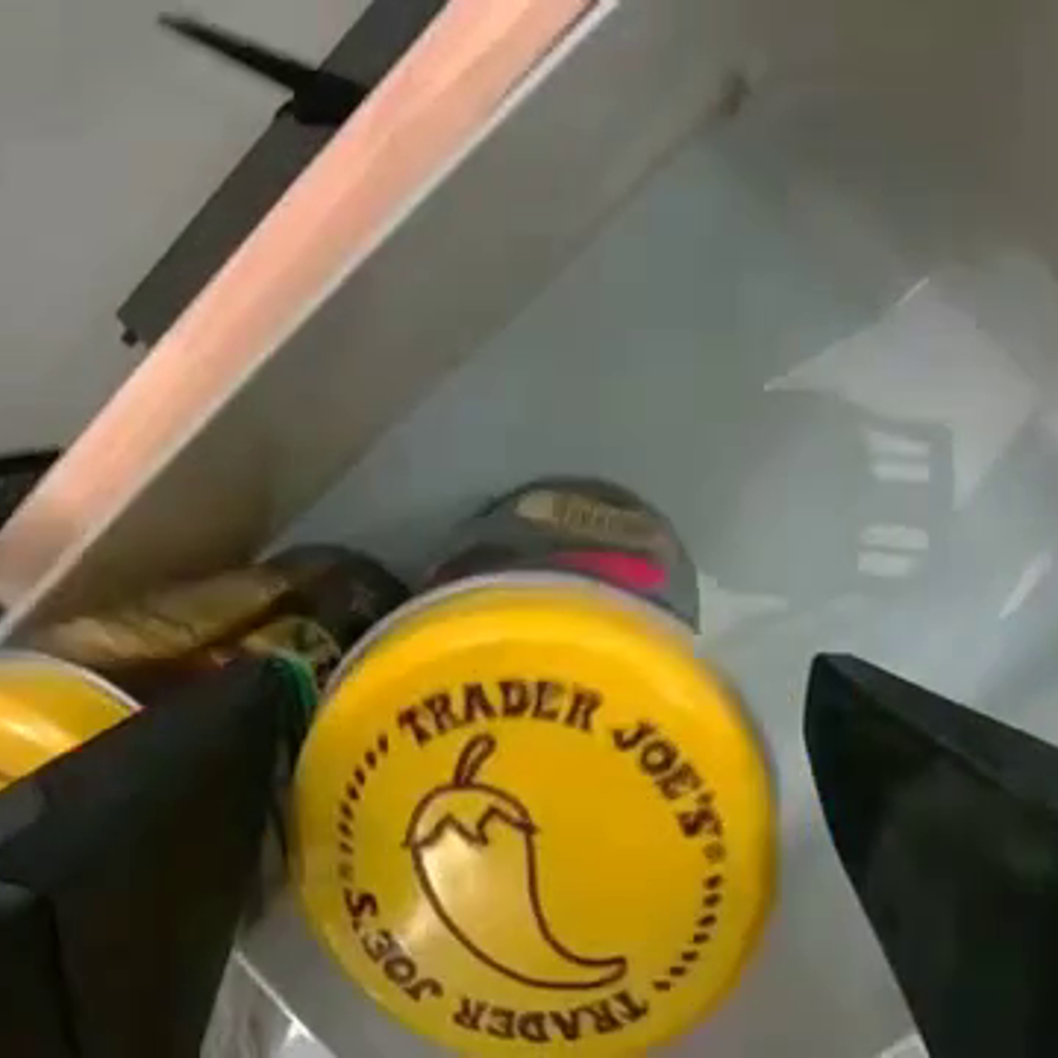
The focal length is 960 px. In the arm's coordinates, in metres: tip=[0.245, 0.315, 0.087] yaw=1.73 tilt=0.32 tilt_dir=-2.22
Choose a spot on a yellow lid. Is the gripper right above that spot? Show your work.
Yellow lid: at (530, 809)
Where the gripper would land: (552, 704)
Offset right in the image ≈ 0.003 m
Offset up in the image ≈ 0.001 m
Image right, in the arm's axes = (cos(yaw), sin(yaw)) = (cos(1.73), sin(1.73)) = (-0.159, 0.987)
Image up, in the arm's axes = (-sin(yaw), cos(yaw)) = (-0.987, -0.159)
Move = offset right × image right + offset up × image up = 0.003 × (-0.159, 0.987) + 0.001 × (-0.987, -0.159) = (-0.001, 0.003) m
New position = tip + move = (0.245, 0.315) + (-0.001, 0.003) = (0.244, 0.318) m
Distance to move = √((-0.001)² + 0.003²) = 0.003 m
Lined up (within 0.02 m)? 0.003 < 0.02, so yes
